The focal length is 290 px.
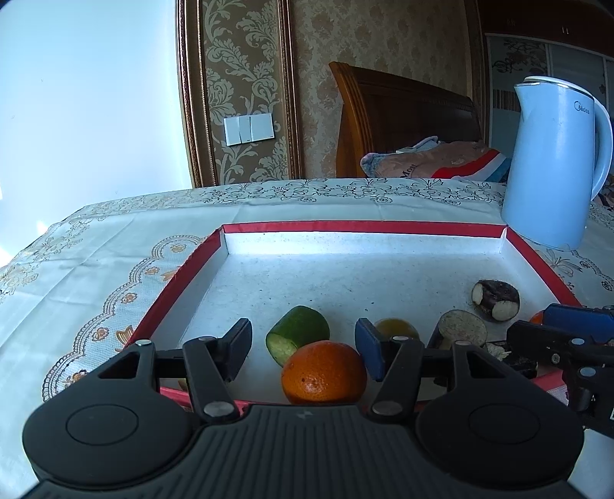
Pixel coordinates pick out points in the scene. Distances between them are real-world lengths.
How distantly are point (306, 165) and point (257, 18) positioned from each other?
61.7cm

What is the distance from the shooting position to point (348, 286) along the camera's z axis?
9.66 inches

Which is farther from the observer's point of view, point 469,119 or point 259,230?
point 469,119

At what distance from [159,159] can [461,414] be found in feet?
2.924

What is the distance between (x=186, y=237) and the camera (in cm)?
36.3

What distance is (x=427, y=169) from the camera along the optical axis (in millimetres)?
950

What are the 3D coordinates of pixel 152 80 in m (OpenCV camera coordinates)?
(-0.433, -0.504, 0.627)

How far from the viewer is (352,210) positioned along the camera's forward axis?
0.393 meters

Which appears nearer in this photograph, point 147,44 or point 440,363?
point 440,363

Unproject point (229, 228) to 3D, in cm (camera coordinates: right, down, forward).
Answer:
(-7.6, -2.8, 28.9)

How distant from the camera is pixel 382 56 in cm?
119.0

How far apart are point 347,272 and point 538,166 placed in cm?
30.6

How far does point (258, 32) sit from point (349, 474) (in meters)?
1.050

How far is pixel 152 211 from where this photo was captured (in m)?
0.464

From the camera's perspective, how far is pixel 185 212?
1.455ft

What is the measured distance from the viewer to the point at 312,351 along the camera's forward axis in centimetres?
13.6

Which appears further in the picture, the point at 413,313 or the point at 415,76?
the point at 415,76

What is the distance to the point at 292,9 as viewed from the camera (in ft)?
2.603

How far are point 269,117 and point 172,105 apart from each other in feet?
1.076

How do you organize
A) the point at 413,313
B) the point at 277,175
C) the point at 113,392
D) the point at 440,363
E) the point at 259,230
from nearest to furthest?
1. the point at 113,392
2. the point at 440,363
3. the point at 413,313
4. the point at 259,230
5. the point at 277,175

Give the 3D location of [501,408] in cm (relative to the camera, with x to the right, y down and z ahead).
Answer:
(4.8, 3.7, 5.0)

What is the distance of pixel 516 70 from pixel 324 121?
10.009 feet

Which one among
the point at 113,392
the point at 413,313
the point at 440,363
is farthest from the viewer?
the point at 413,313
